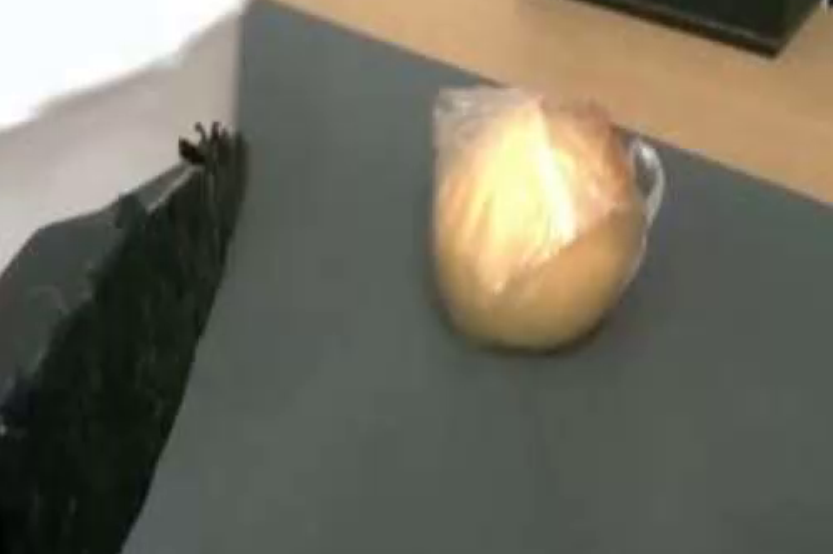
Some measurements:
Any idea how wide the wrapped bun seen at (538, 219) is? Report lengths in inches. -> I'd estimate 3 in.
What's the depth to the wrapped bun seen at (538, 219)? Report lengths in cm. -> Around 28 cm.
